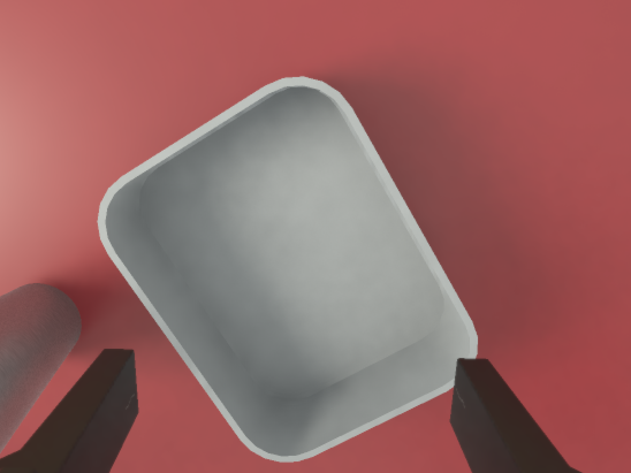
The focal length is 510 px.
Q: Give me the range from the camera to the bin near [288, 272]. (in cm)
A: About 28.9cm.
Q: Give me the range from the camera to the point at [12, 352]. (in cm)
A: About 22.6cm.
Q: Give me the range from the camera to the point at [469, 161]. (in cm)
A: About 27.6cm.
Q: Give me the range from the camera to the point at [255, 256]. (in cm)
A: About 28.6cm.
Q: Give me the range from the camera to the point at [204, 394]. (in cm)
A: About 31.3cm.
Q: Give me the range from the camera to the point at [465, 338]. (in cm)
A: About 25.5cm.
